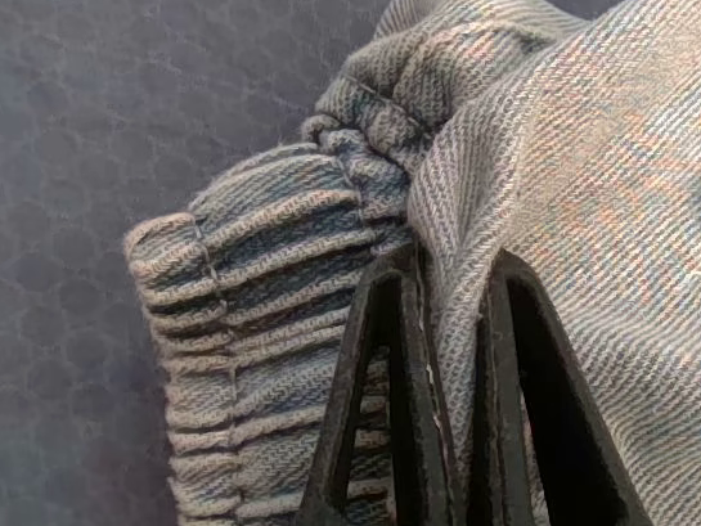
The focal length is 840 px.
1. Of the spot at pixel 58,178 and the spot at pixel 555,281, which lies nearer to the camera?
the spot at pixel 555,281
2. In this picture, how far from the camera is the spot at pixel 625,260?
13.7 centimetres
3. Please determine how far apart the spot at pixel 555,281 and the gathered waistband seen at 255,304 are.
4.8 centimetres
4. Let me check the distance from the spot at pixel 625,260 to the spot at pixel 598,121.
2.3 centimetres
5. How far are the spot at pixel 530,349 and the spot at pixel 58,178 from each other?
9.4 centimetres
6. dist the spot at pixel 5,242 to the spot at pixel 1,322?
1.4 centimetres
